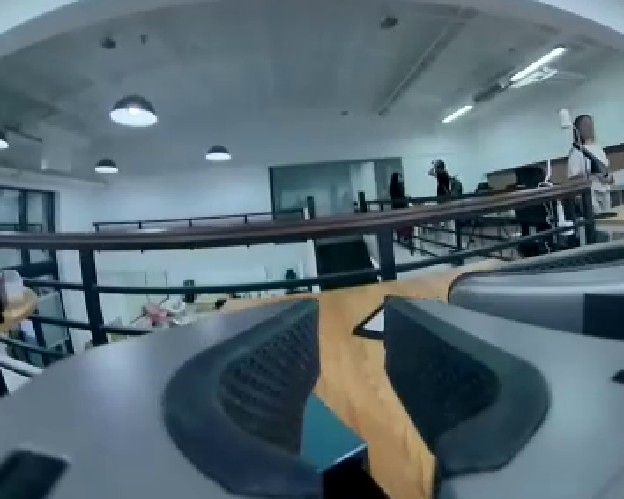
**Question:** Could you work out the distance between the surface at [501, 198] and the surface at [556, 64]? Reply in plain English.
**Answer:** In the real scene, the surface at [501, 198] and the surface at [556, 64] are separated by 205.1 inches, point to point.

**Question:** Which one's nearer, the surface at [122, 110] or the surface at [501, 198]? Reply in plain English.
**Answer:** The surface at [122, 110] and the surface at [501, 198] differ in depth, and the closer of them is the surface at [501, 198].

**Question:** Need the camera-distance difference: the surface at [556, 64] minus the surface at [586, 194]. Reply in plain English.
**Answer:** Subtracting the depth of the surface at [586, 194] from that of the surface at [556, 64] gives 70.8 inches.

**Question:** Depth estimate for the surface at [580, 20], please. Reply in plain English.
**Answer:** The depth of the surface at [580, 20] is 36.9 inches.

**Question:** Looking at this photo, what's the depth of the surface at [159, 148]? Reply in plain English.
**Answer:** The depth of the surface at [159, 148] is 247.1 inches.

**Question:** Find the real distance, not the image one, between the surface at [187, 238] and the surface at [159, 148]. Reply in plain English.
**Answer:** The distance separating the surface at [187, 238] and the surface at [159, 148] is roughly 263.6 inches.

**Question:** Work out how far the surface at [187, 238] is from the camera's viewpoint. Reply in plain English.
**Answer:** From the viewpoint of this photo, the surface at [187, 238] is 43.4 inches away.

